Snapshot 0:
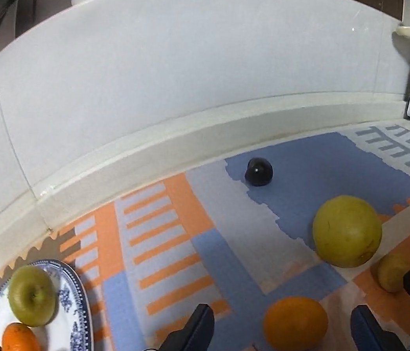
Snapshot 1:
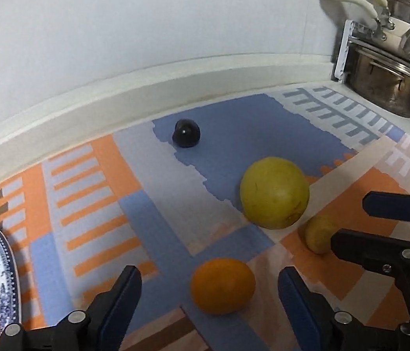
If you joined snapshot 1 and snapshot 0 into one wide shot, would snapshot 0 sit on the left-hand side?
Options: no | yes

yes

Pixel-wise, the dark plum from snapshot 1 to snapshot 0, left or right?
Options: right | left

right

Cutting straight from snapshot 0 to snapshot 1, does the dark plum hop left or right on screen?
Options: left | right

left

